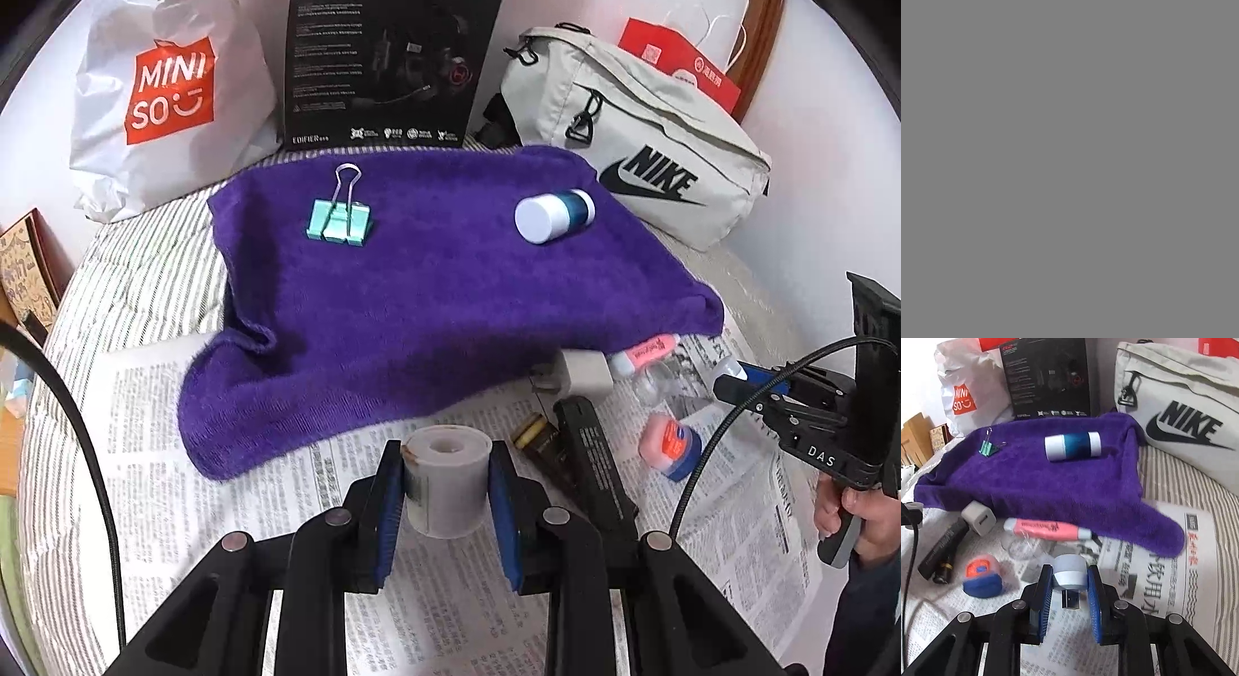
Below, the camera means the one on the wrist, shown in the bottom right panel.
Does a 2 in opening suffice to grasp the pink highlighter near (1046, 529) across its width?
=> Yes
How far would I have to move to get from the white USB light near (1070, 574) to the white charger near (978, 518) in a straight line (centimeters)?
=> 12.0 cm
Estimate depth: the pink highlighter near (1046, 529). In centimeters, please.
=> 16.9 cm
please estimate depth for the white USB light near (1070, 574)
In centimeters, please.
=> 10.7 cm
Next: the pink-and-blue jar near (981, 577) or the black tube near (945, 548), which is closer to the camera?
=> The pink-and-blue jar
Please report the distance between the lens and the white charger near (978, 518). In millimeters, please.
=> 171 mm
